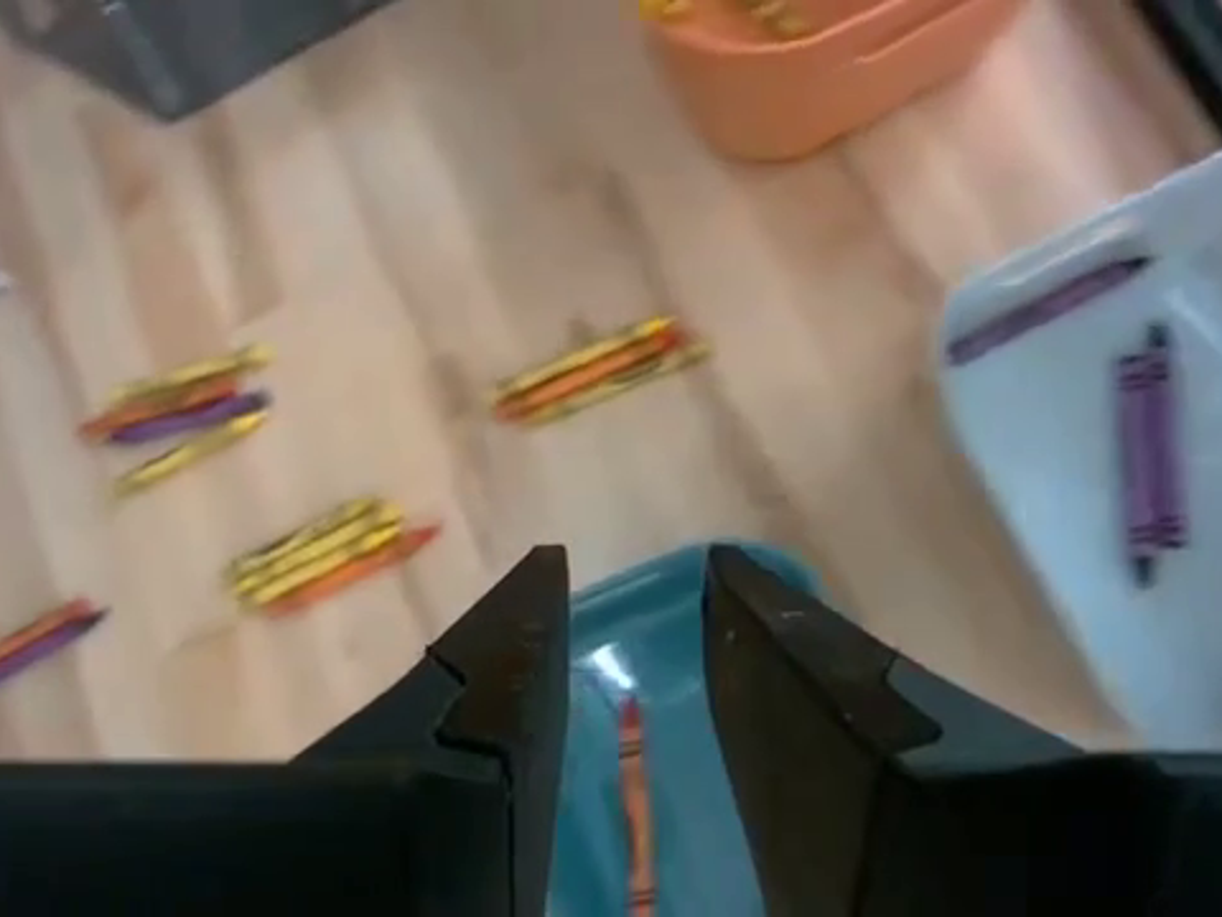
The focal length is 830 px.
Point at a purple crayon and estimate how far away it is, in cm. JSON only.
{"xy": [1078, 291], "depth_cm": 33.6}
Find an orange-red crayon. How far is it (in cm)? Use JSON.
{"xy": [400, 548], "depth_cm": 39.0}
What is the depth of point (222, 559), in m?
0.41
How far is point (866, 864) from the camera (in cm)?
6.4
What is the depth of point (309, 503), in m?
0.41
